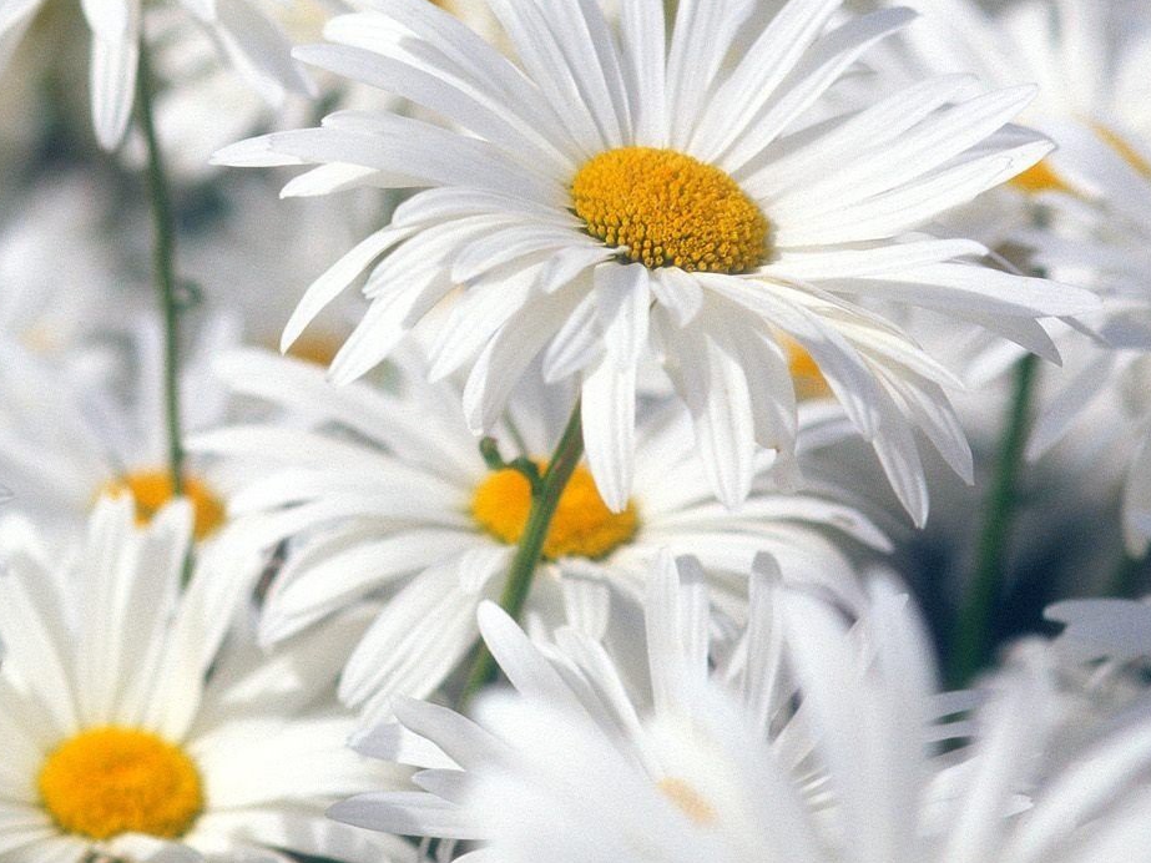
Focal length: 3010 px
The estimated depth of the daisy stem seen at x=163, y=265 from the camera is 14 in.
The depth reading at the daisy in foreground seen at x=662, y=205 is 12 in.
